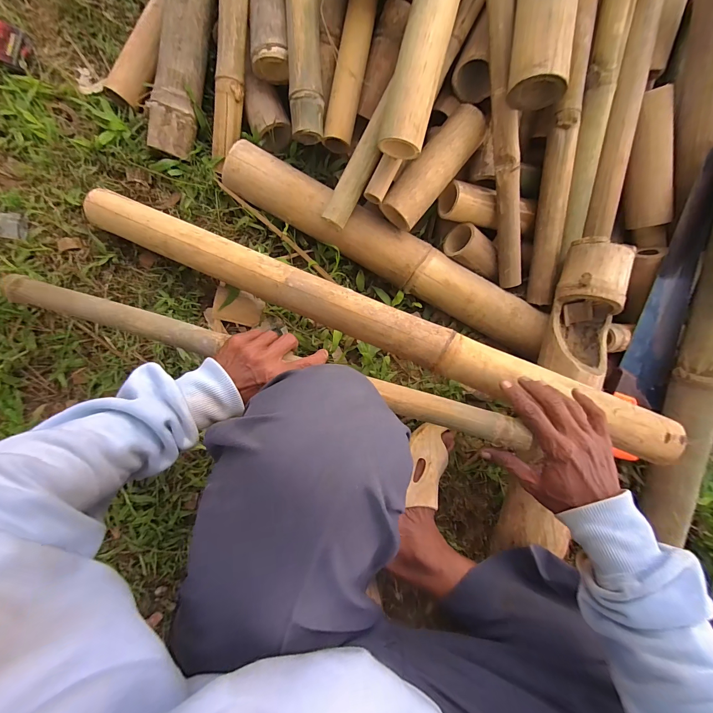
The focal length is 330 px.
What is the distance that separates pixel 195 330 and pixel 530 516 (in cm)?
54.2

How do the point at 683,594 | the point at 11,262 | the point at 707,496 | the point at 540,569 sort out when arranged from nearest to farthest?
the point at 683,594 → the point at 540,569 → the point at 11,262 → the point at 707,496

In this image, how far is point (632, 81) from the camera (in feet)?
1.569

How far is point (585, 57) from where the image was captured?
47.3cm

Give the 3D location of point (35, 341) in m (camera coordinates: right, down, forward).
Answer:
(-0.517, -0.025, 0.525)

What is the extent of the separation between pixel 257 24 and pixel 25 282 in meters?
0.501

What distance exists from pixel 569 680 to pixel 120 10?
1.170 meters

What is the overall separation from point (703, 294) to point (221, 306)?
78.9 centimetres

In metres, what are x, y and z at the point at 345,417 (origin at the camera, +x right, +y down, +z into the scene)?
(-0.006, 0.033, 0.179)

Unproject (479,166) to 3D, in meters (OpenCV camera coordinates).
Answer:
(0.205, -0.318, 0.546)

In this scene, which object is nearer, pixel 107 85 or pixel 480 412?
pixel 480 412

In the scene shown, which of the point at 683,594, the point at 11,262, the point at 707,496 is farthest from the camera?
the point at 707,496

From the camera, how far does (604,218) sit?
54.5cm

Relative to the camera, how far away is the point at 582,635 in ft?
1.301

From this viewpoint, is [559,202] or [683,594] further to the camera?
[559,202]

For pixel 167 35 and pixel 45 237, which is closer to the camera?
pixel 167 35

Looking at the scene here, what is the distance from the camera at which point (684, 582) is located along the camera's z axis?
11.20 inches

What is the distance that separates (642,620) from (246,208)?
69.3cm

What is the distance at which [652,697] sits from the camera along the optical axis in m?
0.276

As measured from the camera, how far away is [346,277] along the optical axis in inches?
23.71

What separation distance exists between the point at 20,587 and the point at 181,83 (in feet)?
2.120

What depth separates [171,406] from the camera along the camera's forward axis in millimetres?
328

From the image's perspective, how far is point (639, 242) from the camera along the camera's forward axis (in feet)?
1.917
